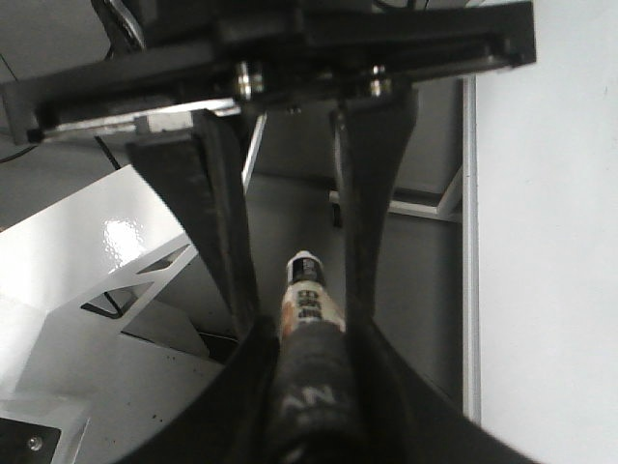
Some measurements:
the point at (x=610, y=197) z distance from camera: 0.390 metres
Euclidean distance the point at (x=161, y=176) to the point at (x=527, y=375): 0.362 metres
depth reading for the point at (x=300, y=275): 0.148 metres
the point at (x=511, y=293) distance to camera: 0.433 metres
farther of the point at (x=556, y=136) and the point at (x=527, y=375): the point at (x=556, y=136)
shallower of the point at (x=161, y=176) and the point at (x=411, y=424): the point at (x=411, y=424)
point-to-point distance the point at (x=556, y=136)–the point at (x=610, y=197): 0.093 metres
